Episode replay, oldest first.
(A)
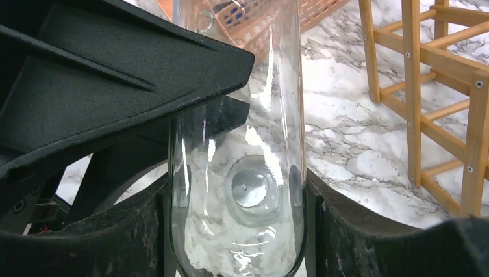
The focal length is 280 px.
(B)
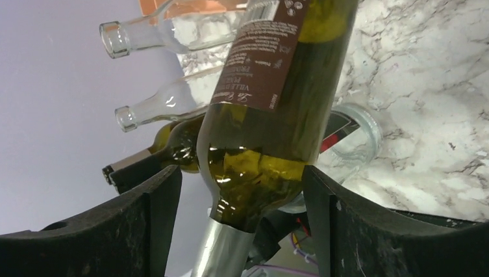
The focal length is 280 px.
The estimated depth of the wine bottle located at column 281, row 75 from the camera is 5.6in.
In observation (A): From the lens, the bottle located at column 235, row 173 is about 4.3in away.
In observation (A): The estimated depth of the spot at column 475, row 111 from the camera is 10.6in.
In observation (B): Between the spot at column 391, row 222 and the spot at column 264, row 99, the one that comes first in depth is the spot at column 391, row 222.
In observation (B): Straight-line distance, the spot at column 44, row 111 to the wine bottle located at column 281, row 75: 27.0in.
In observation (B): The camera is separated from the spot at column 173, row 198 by 5.4in.
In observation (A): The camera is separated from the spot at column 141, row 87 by 3.7in.
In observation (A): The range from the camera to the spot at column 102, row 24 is 3.9in.
